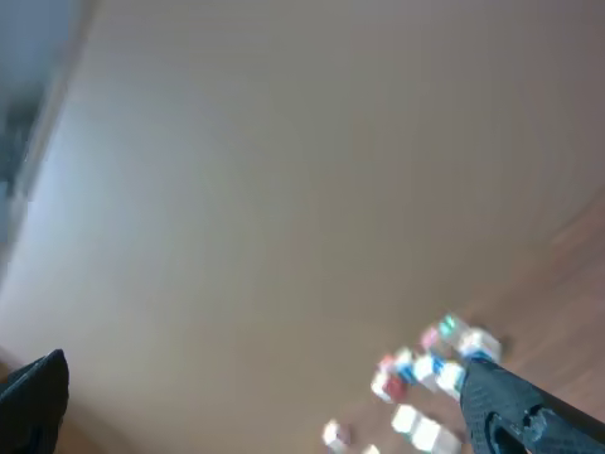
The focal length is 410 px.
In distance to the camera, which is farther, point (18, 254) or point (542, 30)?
point (18, 254)

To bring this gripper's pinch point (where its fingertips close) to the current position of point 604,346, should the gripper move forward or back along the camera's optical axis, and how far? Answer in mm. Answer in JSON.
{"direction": "forward", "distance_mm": 287}

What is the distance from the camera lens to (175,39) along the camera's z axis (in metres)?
0.60

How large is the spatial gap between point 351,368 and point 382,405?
0.10m

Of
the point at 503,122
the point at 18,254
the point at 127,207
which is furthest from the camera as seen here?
the point at 18,254

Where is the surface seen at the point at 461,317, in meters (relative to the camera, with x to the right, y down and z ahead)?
(0.235, 0.134, 0.631)

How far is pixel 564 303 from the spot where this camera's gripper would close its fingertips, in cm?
46.9

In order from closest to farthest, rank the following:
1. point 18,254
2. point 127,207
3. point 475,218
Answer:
1. point 475,218
2. point 127,207
3. point 18,254

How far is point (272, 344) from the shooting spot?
774mm

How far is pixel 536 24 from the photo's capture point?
1.632 ft

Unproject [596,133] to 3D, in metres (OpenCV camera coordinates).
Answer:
(0.353, -0.114, 0.523)

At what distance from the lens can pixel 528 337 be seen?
0.47 meters

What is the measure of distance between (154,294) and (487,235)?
605mm

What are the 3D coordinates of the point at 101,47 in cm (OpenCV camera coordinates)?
(-32.7, -29.2, 63.3)

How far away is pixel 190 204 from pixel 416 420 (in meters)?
0.47

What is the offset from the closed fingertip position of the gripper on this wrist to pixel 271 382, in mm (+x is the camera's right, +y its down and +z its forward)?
(-54, 275, 717)

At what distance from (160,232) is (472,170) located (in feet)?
1.72

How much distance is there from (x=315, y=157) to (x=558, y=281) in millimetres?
344

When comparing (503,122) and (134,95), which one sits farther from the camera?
(134,95)

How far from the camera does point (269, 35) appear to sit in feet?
1.86

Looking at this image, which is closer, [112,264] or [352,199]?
[352,199]

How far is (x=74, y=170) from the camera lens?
0.74 m

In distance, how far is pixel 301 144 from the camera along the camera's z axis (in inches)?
24.23

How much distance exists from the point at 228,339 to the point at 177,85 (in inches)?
18.88

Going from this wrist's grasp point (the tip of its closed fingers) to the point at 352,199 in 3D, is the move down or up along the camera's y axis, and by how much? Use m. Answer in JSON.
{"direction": "up", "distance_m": 0.076}

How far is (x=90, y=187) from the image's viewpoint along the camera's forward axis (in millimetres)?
741

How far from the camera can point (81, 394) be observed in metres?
0.99
